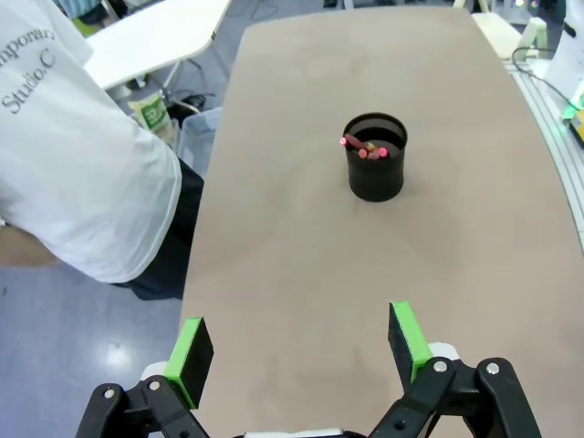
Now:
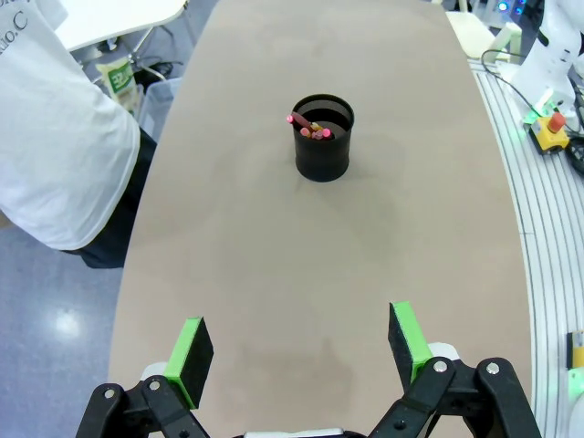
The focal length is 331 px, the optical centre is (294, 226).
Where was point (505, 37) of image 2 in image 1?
[531, 33]
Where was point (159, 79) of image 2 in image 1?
[193, 112]
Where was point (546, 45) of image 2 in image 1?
[573, 36]
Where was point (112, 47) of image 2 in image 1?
[142, 85]
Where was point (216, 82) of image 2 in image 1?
[258, 109]
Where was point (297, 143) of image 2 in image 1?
[350, 164]
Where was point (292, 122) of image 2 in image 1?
[345, 144]
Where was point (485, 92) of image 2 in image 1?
[522, 92]
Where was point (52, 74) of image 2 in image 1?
[90, 112]
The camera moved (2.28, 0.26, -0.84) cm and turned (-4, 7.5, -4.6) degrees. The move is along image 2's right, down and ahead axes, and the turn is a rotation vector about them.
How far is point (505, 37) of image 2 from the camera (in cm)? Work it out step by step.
Same point in image 1: (531, 33)
Lens distortion: too large to triangulate
Depth by eye ≈ 73.2 cm
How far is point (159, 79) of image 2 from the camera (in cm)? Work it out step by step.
Same point in image 1: (193, 112)
Lens distortion: too large to triangulate
Depth by eye ≈ 180.8 cm
